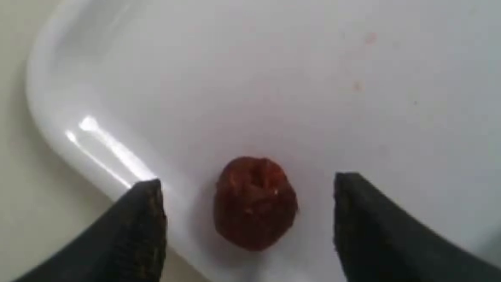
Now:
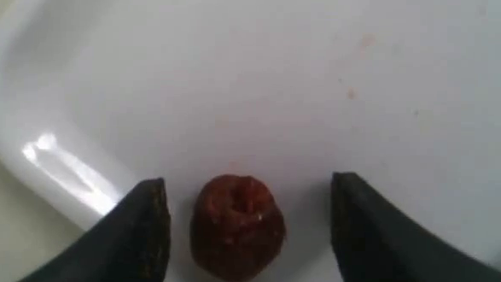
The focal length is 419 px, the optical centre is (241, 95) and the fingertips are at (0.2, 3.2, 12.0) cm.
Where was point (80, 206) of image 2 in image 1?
[116, 183]
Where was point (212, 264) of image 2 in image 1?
[233, 232]
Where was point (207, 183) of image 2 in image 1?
[229, 163]
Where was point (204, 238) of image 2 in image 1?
[226, 209]
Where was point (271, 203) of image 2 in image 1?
[285, 182]
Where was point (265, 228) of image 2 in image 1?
[280, 202]
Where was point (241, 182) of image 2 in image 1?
[259, 163]
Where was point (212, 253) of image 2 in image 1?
[233, 222]
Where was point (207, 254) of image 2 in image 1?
[229, 223]
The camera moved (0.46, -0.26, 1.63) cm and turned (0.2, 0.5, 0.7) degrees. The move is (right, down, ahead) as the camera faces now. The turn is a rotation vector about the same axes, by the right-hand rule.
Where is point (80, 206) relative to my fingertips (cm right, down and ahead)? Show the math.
Match in image 1: (116, 183)
Lens distortion: small
Corrected for the turn = (116, 183) rotated by (-0.2, -0.5, -0.7) degrees = (113, 186)
Disparity in x = 113 - 80 = 33 px
Pixels from centre = 113 - 241 = -128 px
Depth = (focal length · move right - pixels from centre · move ahead) / disparity = (419 · 0.46 - (-128) · 1.63) / 33 = (192.74 - (-208.64)) / 33 = 401.38 / 33 = 12.2 cm
Right of the camera = (x - centre x) · depth / focal length = (80 - 241) · 12.2 / 419 = -4.7 cm
Down from the camera = (y - centre y) · depth / focal length = (206 - 95) · 12.2 / 419 = 3.2 cm
From the fingertips = (right, down, depth) - fingertips = (-4.7, 3.2, 12.2) - (0.2, 3.2, 12.0) = (-4.9, 0.0, 0.2) cm
If I closed now, would that point be between the fingertips? maybe
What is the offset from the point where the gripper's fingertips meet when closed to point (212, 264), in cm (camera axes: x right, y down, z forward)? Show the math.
Match in image 1: (233, 232)
Lens distortion: small
Corrected for the turn = (233, 232) rotated by (-0.2, -0.5, -0.7) degrees = (231, 234)
Disparity in y = 234 - 264 = -30 px
Pixels from centre = 234 - 95 = 139 px
Depth = (focal length · move down - pixels from centre · move ahead) / disparity = (419 · (-0.26) - 139 · 1.63) / (-30) = (-108.94 - 226.57) / (-30) = -335.51 / (-30) = 11.2 cm
Right of the camera = (x - centre x) · depth / focal length = (212 - 241) · 11.2 / 419 = -0.8 cm
Down from the camera = (y - centre y) · depth / focal length = (264 - 95) · 11.2 / 419 = 4.5 cm
From the fingertips = (right, down, depth) - fingertips = (-0.8, 4.5, 11.2) - (0.2, 3.2, 12.0) = (-1.0, 1.3, -0.8) cm
If I closed now, would that point be between the fingertips? yes
